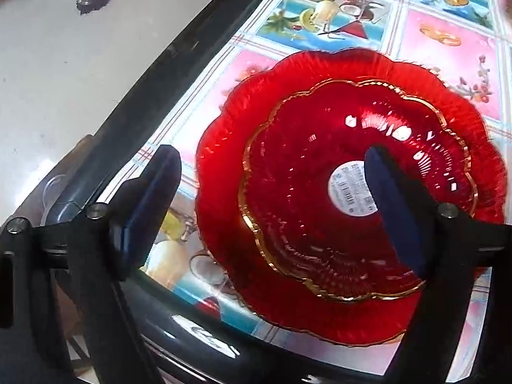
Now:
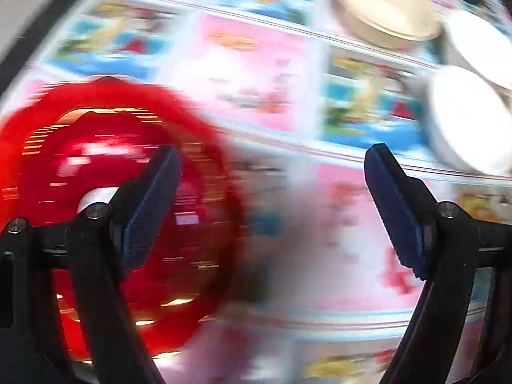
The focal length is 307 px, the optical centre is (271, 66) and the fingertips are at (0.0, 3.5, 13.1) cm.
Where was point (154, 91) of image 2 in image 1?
[411, 69]
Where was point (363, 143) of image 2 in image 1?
out of view
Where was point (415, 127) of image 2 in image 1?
out of view
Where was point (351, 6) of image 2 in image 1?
out of view
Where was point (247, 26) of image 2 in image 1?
[446, 23]
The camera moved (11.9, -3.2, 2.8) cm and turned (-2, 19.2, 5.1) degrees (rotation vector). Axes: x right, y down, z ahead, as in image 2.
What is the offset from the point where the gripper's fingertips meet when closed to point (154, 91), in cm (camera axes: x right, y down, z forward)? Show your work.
Match in image 1: (411, 69)
Lens distortion: too large to triangulate
Depth ≈ 22.0 cm
Right of the camera ≈ -8.8 cm
Down from the camera ≈ 1.8 cm
Offset = (right, down, depth) − fingertips = (-8.8, 1.8, 22.0) − (0.0, 3.5, 13.1) = (-8.8, -1.7, 8.9) cm
Between the fingers? no
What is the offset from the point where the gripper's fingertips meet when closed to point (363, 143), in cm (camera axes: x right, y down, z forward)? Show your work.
Match in image 1: out of view, so can't triangulate
Depth ≈ 27.6 cm
Right of the camera ≈ 8.7 cm
Down from the camera ≈ 7.3 cm
Offset = (right, down, depth) − fingertips = (8.7, 7.3, 27.6) − (0.0, 3.5, 13.1) = (8.7, 3.8, 14.5) cm
Between the fingers? no
